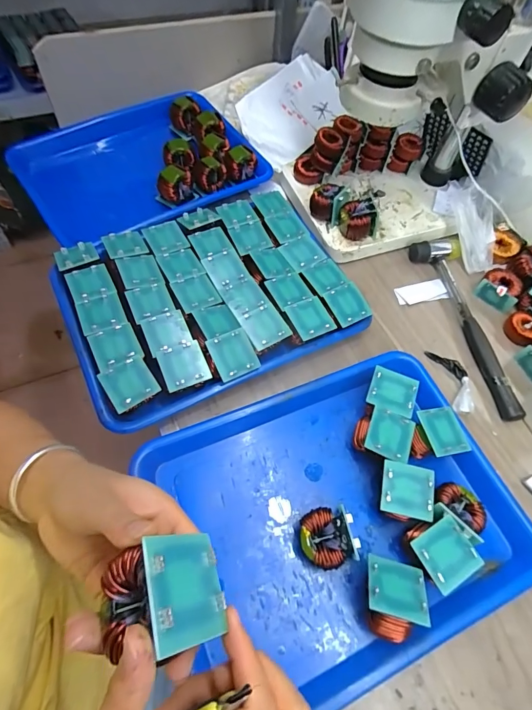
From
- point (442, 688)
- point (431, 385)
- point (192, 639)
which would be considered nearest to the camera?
point (192, 639)

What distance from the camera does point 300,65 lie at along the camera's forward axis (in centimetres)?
62.2

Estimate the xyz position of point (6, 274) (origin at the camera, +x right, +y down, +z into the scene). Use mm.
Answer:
(-1000, -309, 1471)

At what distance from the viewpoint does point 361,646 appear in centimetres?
31.9

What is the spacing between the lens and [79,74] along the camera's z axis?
0.59 meters

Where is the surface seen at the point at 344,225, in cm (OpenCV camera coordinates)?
(11.1, -18.3, 53.9)

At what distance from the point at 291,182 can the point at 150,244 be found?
0.846ft

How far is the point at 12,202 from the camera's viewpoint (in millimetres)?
1313

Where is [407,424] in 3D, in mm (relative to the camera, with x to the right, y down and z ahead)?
(141, 69, 380)

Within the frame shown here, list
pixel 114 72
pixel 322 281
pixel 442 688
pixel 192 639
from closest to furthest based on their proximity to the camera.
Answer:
pixel 192 639
pixel 442 688
pixel 322 281
pixel 114 72

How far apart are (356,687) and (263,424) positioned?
0.740 feet

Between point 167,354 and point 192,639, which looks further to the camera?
point 167,354

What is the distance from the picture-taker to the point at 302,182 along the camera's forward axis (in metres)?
0.58

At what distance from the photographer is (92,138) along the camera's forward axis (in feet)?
2.05

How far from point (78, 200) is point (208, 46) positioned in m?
0.34

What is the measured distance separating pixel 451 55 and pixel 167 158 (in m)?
0.38

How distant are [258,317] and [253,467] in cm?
16.1

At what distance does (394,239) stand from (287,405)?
304 mm

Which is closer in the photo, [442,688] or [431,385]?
[442,688]

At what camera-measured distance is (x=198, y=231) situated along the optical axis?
19.09 inches

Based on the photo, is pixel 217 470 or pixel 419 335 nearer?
pixel 217 470

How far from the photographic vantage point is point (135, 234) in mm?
484

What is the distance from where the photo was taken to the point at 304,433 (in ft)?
1.35
